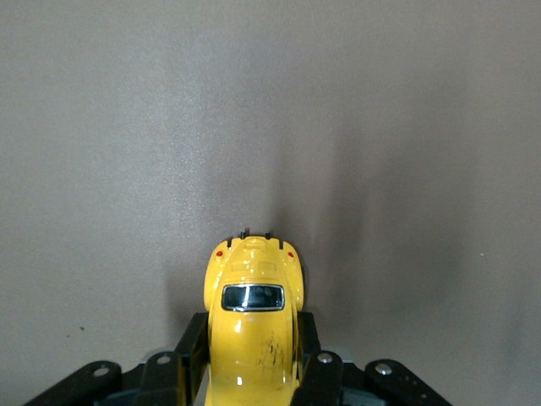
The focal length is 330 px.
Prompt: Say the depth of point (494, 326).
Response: Approximately 17.1 cm

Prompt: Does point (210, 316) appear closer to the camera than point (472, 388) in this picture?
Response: Yes

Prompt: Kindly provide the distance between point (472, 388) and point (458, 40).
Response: Approximately 17.7 cm

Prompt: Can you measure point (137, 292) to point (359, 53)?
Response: Approximately 15.7 cm

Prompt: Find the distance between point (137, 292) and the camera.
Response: Approximately 16.4 cm

